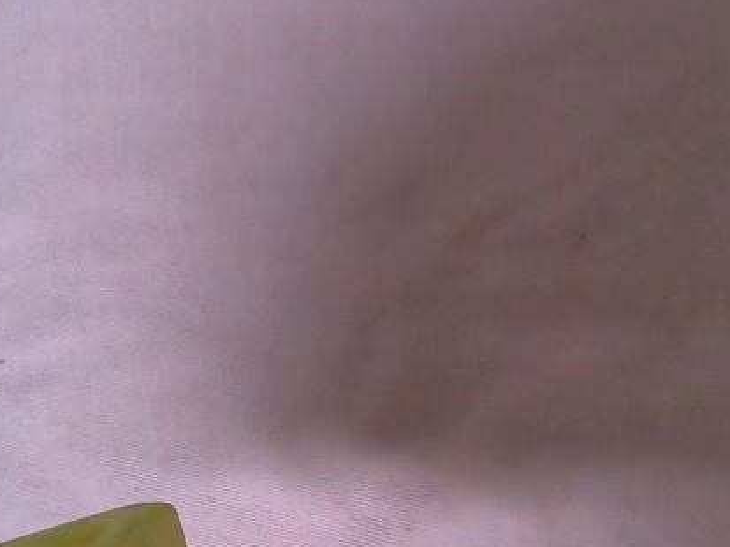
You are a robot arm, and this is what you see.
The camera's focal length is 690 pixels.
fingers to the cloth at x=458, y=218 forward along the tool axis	1.5 inches
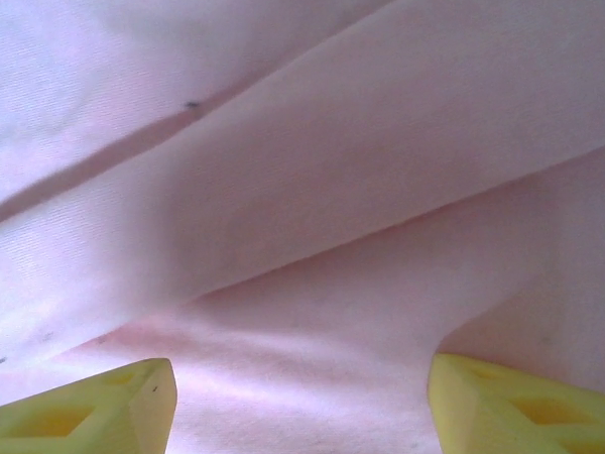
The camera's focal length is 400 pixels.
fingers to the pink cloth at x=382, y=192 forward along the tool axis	0.6 inches
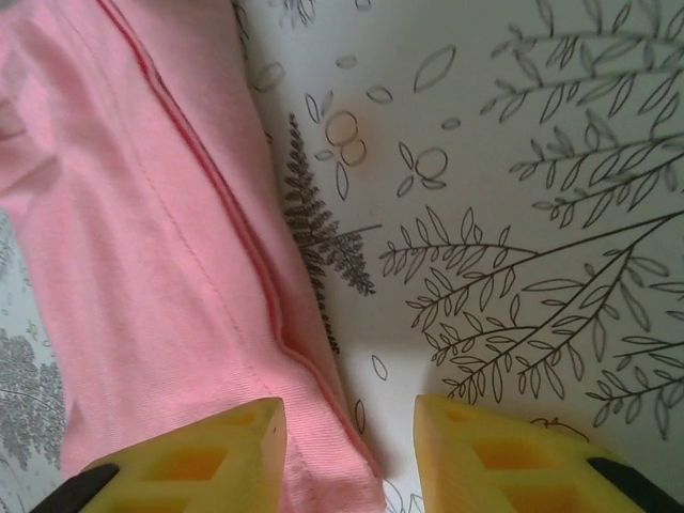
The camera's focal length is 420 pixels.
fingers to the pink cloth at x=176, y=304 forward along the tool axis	1.2 inches
